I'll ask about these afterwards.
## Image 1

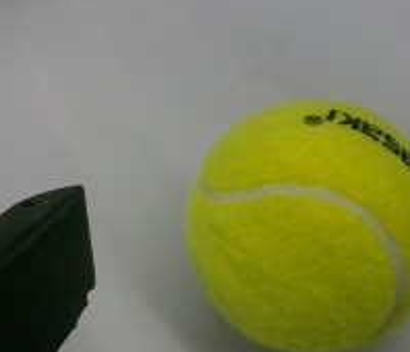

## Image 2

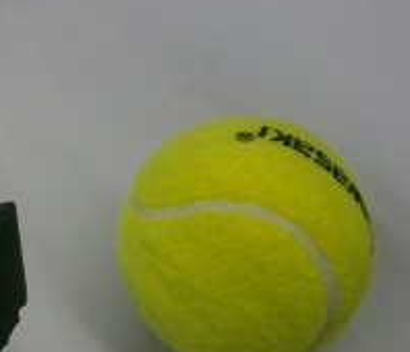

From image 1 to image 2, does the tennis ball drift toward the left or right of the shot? left
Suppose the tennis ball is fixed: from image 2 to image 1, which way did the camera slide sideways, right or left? left
